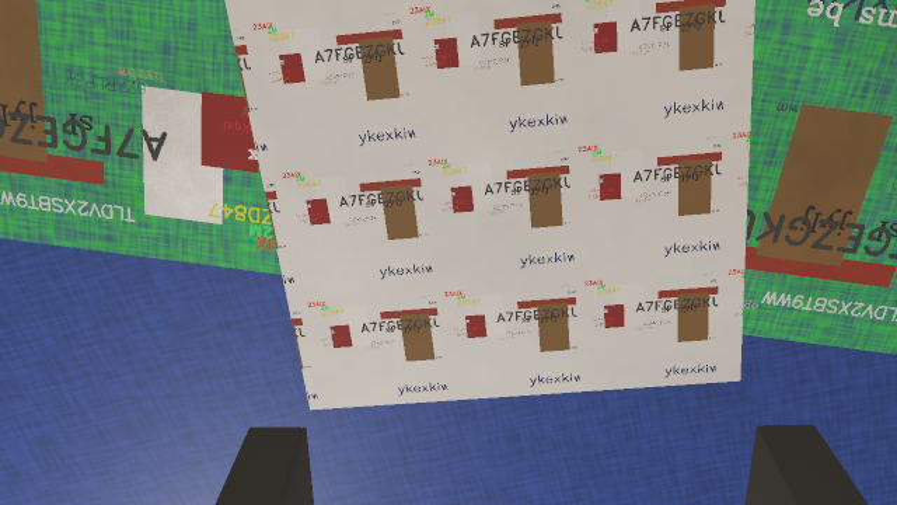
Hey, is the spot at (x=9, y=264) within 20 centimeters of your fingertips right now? nope
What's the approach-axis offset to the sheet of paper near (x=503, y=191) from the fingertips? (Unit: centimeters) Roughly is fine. ~24 centimeters
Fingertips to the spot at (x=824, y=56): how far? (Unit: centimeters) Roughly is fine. ~27 centimeters
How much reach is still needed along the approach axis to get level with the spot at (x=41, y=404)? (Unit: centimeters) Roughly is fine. ~24 centimeters
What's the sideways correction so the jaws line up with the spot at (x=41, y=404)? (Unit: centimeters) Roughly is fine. 22 centimeters to the left
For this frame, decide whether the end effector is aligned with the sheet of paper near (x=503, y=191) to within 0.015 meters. nope
